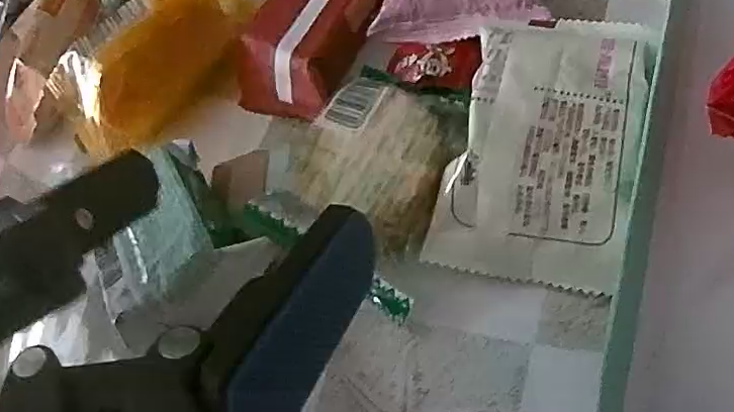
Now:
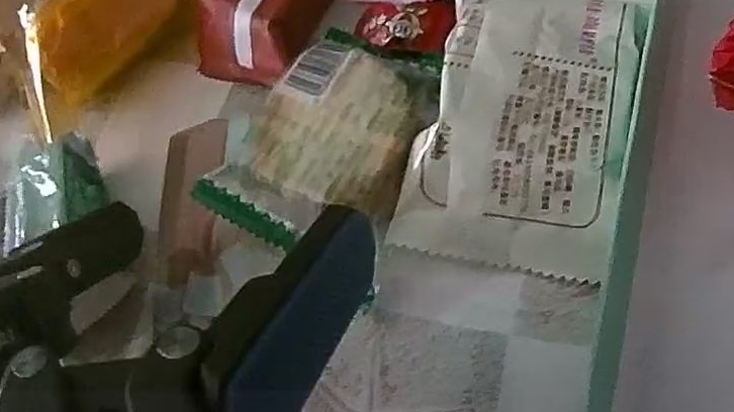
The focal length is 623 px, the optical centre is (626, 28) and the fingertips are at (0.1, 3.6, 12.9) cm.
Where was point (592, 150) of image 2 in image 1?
[606, 175]
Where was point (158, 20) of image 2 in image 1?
[206, 61]
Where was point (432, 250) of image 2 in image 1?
[461, 267]
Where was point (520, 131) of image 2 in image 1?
[540, 159]
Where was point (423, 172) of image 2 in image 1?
[453, 197]
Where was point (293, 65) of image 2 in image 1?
[332, 100]
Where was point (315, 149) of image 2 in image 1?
[354, 177]
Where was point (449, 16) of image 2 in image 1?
[475, 55]
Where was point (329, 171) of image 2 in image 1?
[367, 196]
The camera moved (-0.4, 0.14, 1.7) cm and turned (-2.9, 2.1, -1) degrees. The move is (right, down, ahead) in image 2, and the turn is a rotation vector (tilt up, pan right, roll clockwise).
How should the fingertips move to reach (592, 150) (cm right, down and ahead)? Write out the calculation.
In image 1: (606, 175)
Lens distortion: too large to triangulate
Estimated depth ≈ 15.5 cm
Right of the camera = (x − centre x) × depth ÷ focal length = (592 − 626) × 15.5 ÷ 623 = -0.8 cm
Down from the camera = (y − centre y) × depth ÷ focal length = (150 − 28) × 15.5 ÷ 623 = 3.0 cm
Offset = (right, down, depth) − fingertips = (-0.8, 3.0, 15.5) − (0.1, 3.6, 12.9) = (-0.9, -0.6, 2.6) cm
Between the fingers? no
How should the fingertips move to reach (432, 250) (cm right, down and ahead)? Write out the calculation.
In image 1: (461, 267)
Lens distortion: too large to triangulate
Estimated depth ≈ 15.0 cm
Right of the camera ≈ -5.1 cm
Down from the camera ≈ 5.8 cm
Offset = (right, down, depth) − fingertips = (-5.1, 5.8, 15.0) − (0.1, 3.6, 12.9) = (-5.2, 2.2, 2.1) cm
Between the fingers? no
